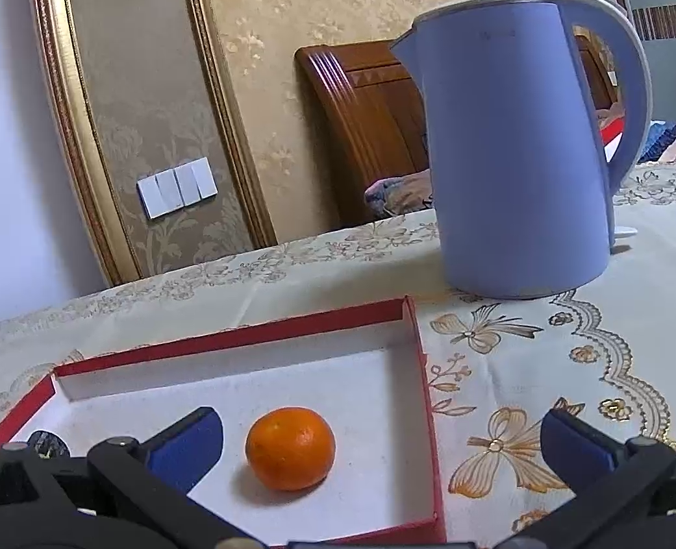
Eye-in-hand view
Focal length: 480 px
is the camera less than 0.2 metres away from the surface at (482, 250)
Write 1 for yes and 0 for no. 0
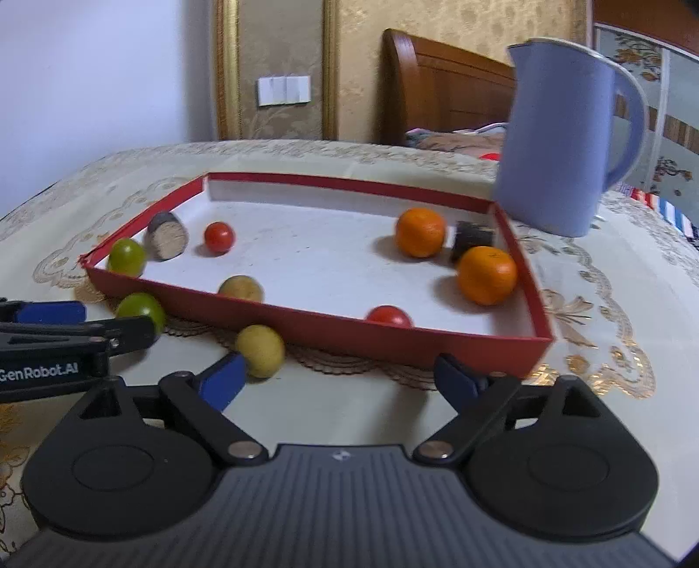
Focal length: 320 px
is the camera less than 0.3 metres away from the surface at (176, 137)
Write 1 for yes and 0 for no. 0
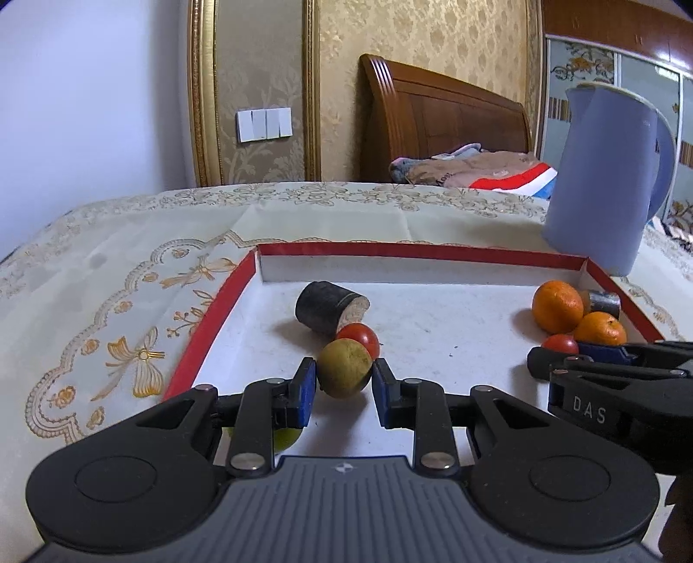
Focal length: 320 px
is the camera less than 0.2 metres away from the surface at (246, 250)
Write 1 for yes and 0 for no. 0
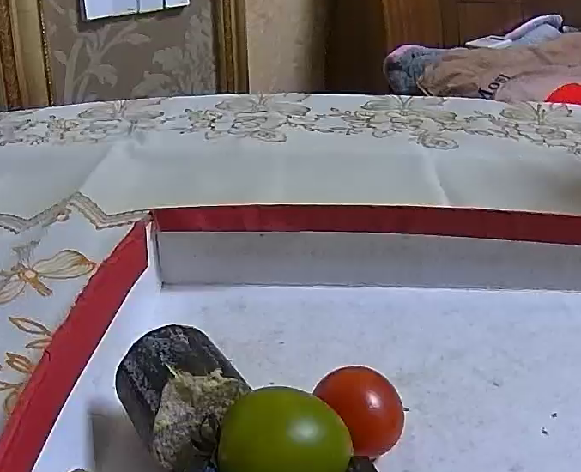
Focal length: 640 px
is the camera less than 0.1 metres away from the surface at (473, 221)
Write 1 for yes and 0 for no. 0
